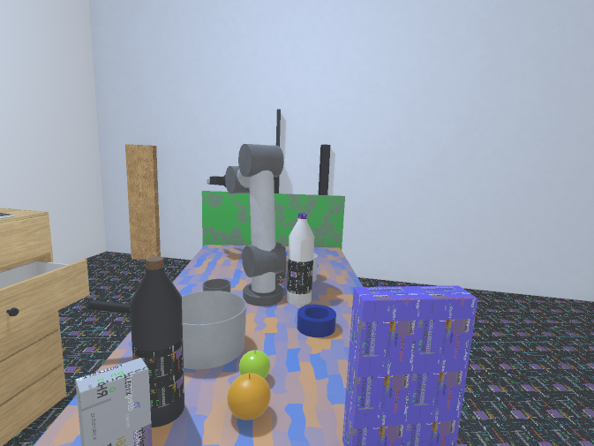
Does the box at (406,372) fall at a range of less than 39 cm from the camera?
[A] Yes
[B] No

B

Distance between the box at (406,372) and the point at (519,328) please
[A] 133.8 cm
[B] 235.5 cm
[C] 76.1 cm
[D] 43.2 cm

B

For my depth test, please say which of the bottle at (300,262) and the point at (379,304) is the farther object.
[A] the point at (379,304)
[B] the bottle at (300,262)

B

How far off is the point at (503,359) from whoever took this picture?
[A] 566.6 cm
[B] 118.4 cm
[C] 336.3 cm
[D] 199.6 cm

D

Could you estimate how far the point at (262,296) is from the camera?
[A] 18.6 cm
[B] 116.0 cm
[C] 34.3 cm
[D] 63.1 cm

B

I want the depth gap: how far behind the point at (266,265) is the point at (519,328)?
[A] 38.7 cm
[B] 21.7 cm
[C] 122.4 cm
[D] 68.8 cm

C

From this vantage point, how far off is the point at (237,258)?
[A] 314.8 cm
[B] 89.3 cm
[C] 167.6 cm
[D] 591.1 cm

C

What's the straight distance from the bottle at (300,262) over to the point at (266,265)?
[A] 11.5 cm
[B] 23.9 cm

A

